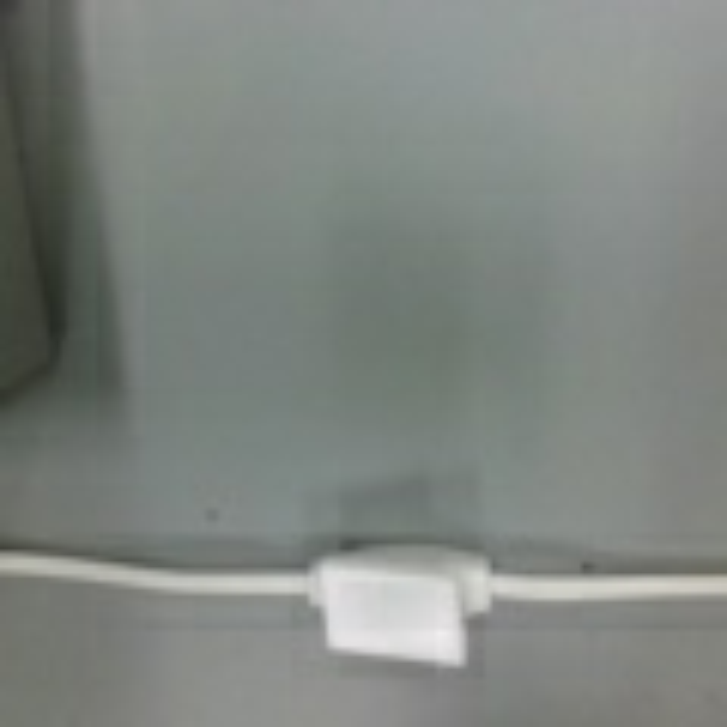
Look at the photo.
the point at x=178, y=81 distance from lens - 260 mm
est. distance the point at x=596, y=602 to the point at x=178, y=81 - 207 mm
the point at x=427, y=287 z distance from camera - 275 mm
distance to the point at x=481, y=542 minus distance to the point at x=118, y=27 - 41 mm
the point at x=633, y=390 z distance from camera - 281 mm
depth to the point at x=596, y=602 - 304 mm
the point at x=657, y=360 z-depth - 277 mm
